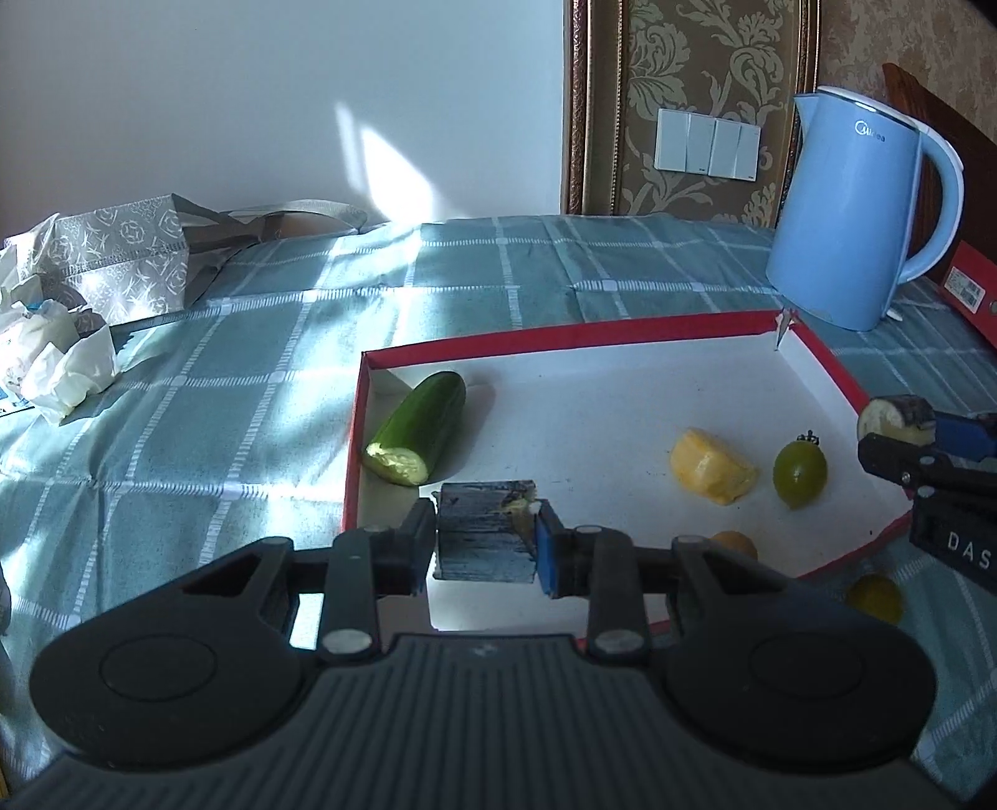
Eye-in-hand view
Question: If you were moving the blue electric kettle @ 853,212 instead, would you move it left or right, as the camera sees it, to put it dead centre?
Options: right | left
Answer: left

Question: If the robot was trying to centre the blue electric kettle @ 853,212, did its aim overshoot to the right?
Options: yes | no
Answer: no

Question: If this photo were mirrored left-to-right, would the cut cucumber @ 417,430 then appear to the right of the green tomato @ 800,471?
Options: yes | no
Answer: yes

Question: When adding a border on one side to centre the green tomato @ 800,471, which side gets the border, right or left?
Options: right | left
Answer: right

